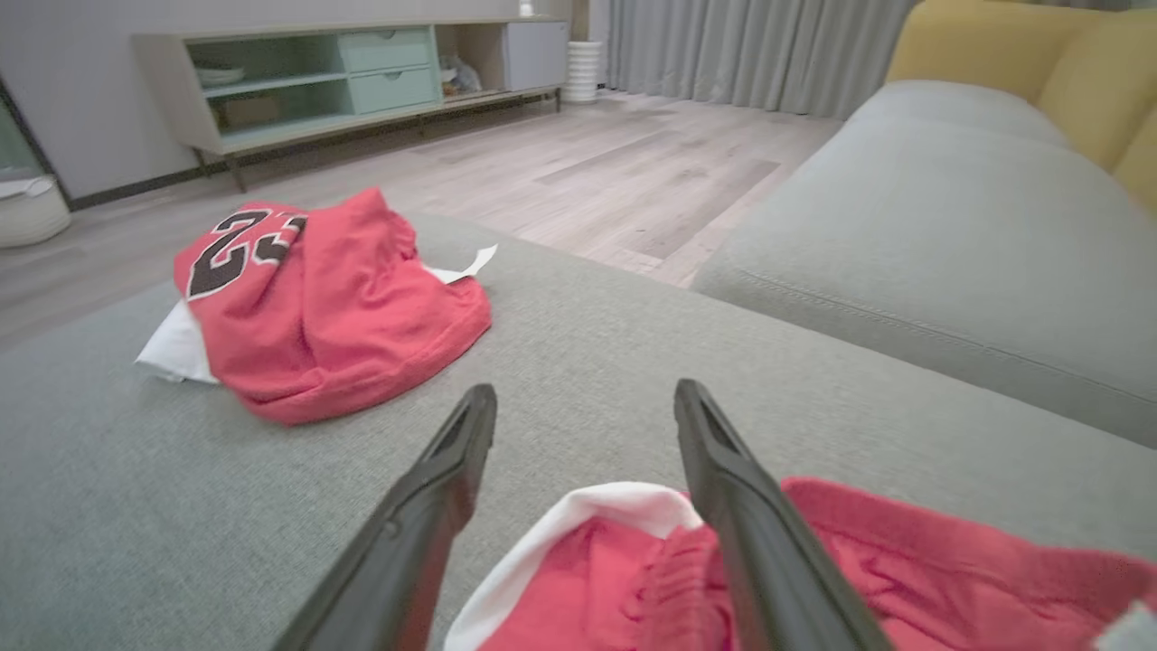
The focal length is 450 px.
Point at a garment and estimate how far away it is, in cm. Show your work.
Pixel: (335, 324)
Endpoints: (205, 346), (420, 260)
Apparent size = √((420 − 205)² + (346 − 260)²) = 232 px
True size ≈ 13.0 cm
Distance from the camera = focal length × true size ÷ apparent size = 450 × 13.0 ÷ 232 = 25.2 cm
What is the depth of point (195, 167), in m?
1.709
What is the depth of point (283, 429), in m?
0.227
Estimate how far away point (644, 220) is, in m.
1.436
